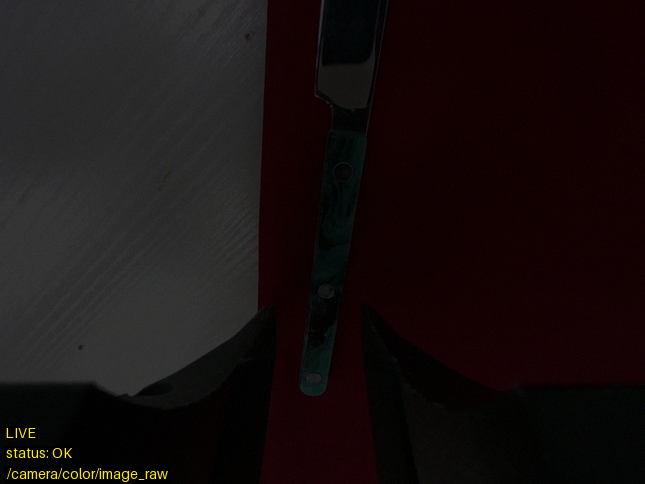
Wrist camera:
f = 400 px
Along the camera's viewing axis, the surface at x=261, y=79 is 12.1cm out.
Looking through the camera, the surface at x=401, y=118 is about 12.6cm away.
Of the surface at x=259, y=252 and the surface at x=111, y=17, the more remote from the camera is the surface at x=259, y=252.
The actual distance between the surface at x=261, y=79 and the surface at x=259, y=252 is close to 6.3cm.
